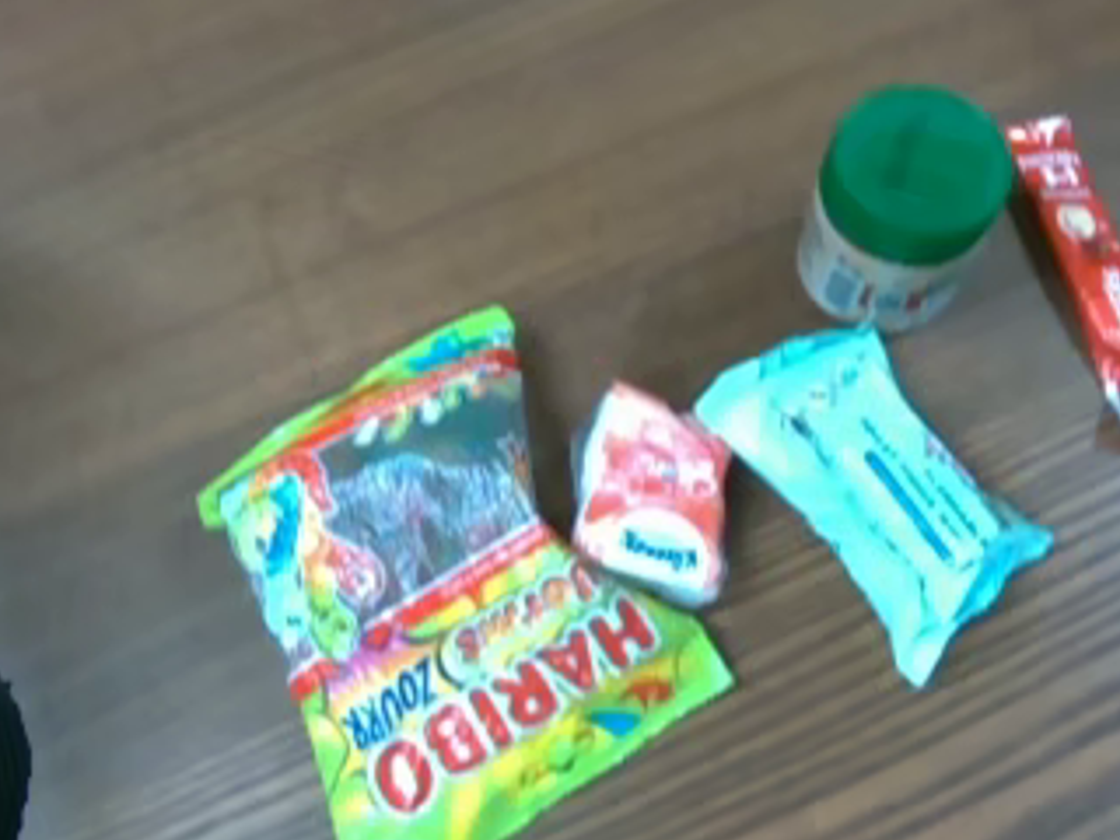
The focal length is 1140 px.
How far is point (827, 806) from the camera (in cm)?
39.1
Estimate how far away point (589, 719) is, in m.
0.389
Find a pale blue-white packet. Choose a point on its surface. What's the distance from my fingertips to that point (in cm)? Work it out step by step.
Where the fingertips would meet: pixel (583, 719), depth ≈ 9.5 cm
Pale blue-white packet: pixel (806, 407), depth ≈ 41.4 cm
Forward = object depth − fingertip depth = 41.4 − 9.5 = 31.9 cm
Right of the fingertips ≈ 7.8 cm
Down from the fingertips ≈ -0.1 cm
Total distance = √(forward² + right² + down²) = √(31.9² + 7.8² + (-0.1)²) = 32.8 cm
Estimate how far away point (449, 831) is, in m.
0.373
